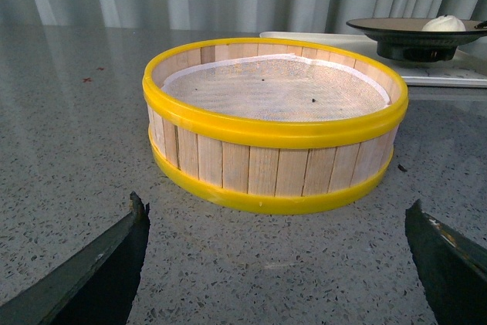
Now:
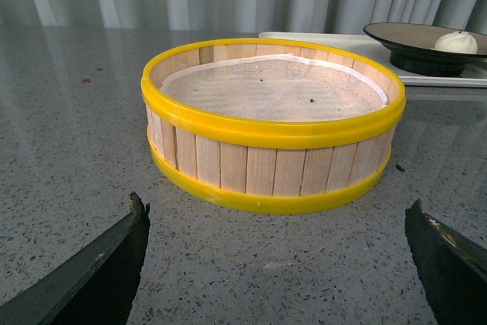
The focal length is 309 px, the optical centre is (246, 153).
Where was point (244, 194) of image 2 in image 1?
[246, 194]
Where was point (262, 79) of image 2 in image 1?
[263, 79]
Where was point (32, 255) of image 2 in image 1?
[33, 254]
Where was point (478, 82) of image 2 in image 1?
[479, 82]
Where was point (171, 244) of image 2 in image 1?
[173, 244]
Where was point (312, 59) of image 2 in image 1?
[314, 59]
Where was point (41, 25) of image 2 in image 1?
[41, 25]
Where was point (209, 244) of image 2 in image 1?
[211, 244]
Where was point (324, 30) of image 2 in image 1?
[325, 30]
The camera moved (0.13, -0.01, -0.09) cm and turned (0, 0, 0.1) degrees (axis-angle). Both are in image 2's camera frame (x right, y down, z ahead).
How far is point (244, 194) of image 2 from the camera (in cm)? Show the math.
In image 1: (246, 194)
Lens distortion: small
Without the rotation = (246, 194) rotated by (0, 0, -0.1) degrees = (246, 194)
Parallax in x = 246 - 244 = 2 px, too small to triangulate
Depth by eye ≈ 20.4 cm
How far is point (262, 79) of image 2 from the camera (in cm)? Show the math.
In image 1: (263, 79)
Lens distortion: small
Without the rotation = (263, 79) rotated by (0, 0, -0.1) degrees = (263, 79)
Parallax in x = 263 - 262 = 1 px, too small to triangulate
Depth by eye ≈ 35.3 cm
